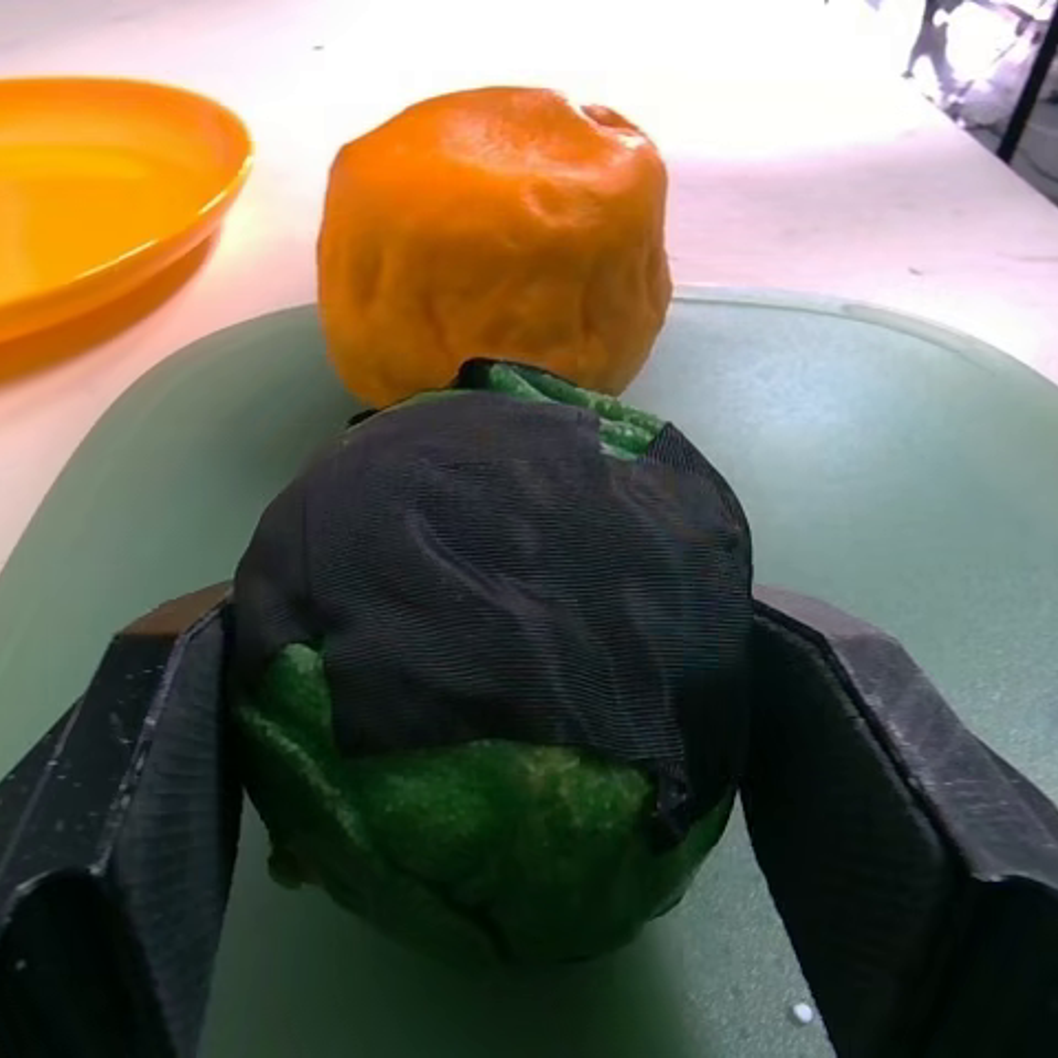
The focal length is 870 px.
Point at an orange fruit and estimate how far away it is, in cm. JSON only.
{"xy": [497, 219], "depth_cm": 13.8}
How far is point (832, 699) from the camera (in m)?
0.074
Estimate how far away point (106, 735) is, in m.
0.070
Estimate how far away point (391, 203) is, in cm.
14.3
